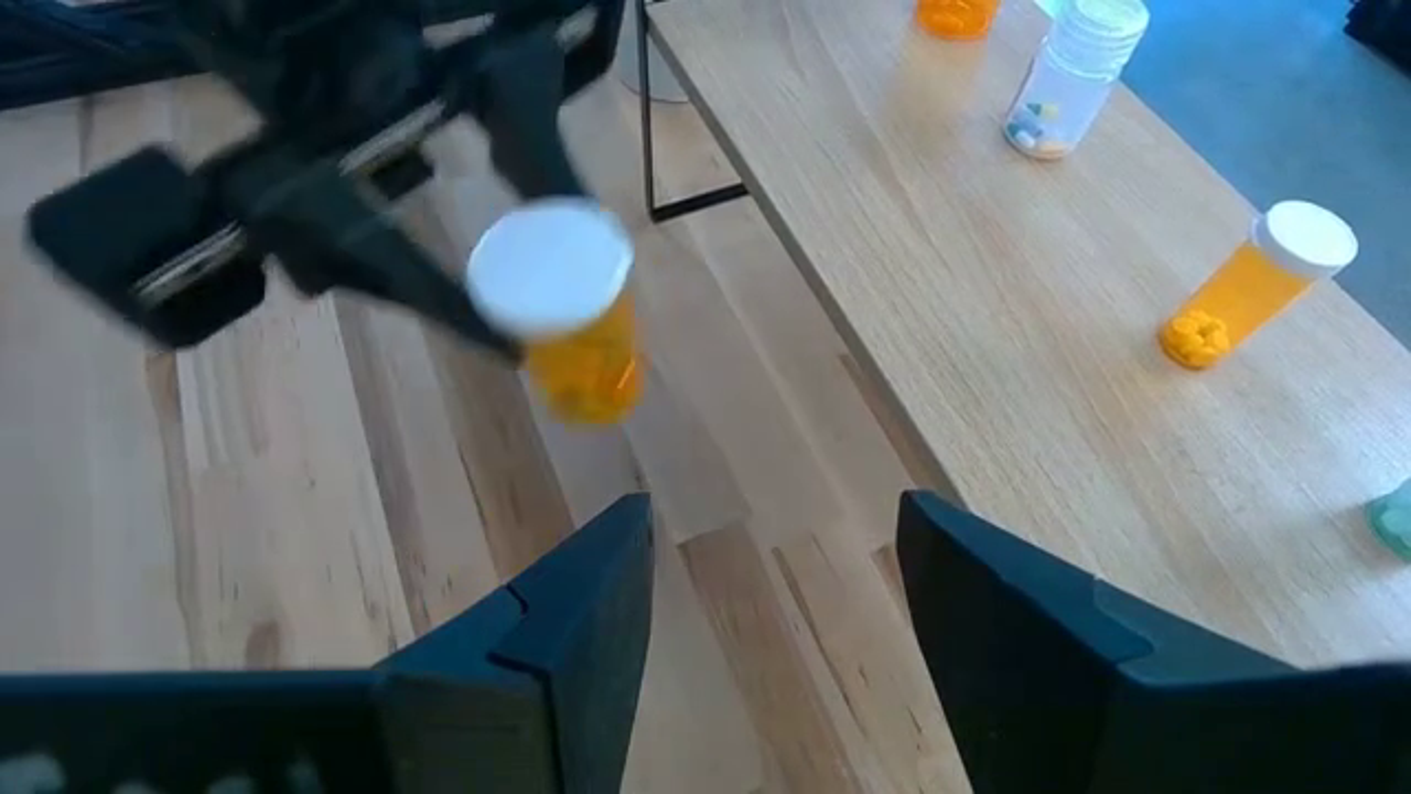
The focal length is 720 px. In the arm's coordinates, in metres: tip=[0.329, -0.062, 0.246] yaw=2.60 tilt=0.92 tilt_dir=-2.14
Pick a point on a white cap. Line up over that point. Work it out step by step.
White cap: pixel (552, 256)
Going straight down, the gripper lands at: (718, 736)
Gap right in the image ≈ -0.057 m
Gap up in the image ≈ 0.105 m
Image right, in the arm's axes = (cos(yaw), sin(yaw)) = (cos(2.60), sin(2.60)) = (-0.857, 0.516)
Image up, in the arm's axes = (-sin(yaw), cos(yaw)) = (-0.516, -0.857)
Move = gap right × image right + gap up × image up = -0.057 × (-0.857, 0.516) + 0.105 × (-0.516, -0.857) = (-0.005, -0.119) m
New position = tip + move = (0.329, -0.062) + (-0.005, -0.119) = (0.324, -0.181) m
Distance to move = √((-0.005)² + (-0.119)²) = 0.119 m
Lined up already (within 0.02 m)? 0.119 ≥ 0.02, so no
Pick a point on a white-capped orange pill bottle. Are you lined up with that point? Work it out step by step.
White-capped orange pill bottle: pixel (1301, 245)
Going straight down, the gripper lands at: (718, 736)
Gap right in the image ≈ 0.166 m
Gap up in the image ≈ 0.109 m
Image right, in the arm's axes = (cos(yaw), sin(yaw)) = (cos(2.60), sin(2.60)) = (-0.857, 0.516)
Image up, in the arm's axes = (-sin(yaw), cos(yaw)) = (-0.516, -0.857)
Move = gap right × image right + gap up × image up = 0.166 × (-0.857, 0.516) + 0.109 × (-0.516, -0.857) = (-0.199, -0.008) m
New position = tip + move = (0.329, -0.062) + (-0.199, -0.008) = (0.130, -0.070) m
Distance to move = √((-0.199)² + (-0.008)²) = 0.199 m
Lined up (within 0.02 m)? 0.199 ≥ 0.02, so no
